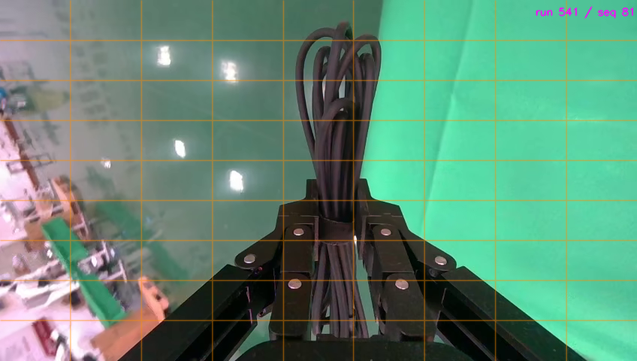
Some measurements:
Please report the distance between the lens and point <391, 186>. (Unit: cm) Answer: 50.4
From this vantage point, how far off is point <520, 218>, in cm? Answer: 40.9
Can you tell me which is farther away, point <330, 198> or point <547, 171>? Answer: point <547, 171>
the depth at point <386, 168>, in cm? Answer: 49.8
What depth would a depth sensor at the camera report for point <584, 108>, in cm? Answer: 33.3
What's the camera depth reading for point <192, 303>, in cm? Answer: 8.9
